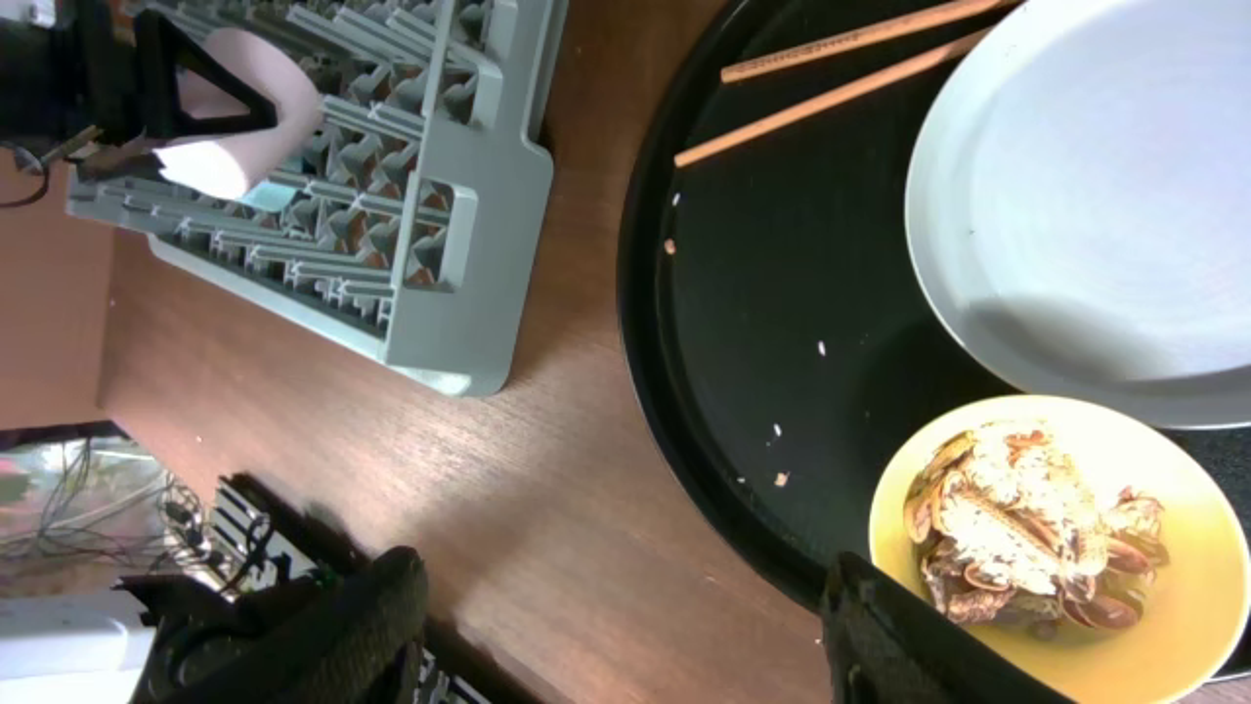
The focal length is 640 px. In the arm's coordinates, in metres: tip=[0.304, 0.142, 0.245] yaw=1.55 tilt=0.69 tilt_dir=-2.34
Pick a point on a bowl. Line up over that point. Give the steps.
Bowl: pixel (1144, 663)
Going straight down, the gripper lands at: (887, 430)
Gap right in the image ~ 0.094 m
Gap up in the image ~ -0.079 m
Image right, in the arm's axes = (cos(yaw), sin(yaw)) = (cos(1.55), sin(1.55)) = (0.021, 1.000)
Image up, in the arm's axes = (-sin(yaw), cos(yaw)) = (-1.000, 0.021)
Move = gap right * image right + gap up * image up = 0.094 * (0.021, 1.000) + (-0.079) * (-1.000, 0.021) = (0.081, 0.092) m
New position = tip + move = (0.304, 0.142) + (0.081, 0.092) = (0.385, 0.234) m
Distance to move = sqrt(0.081**2 + 0.092**2) = 0.123 m
Lined up before the move (within 0.02 m)? 0.123 >= 0.02, so no
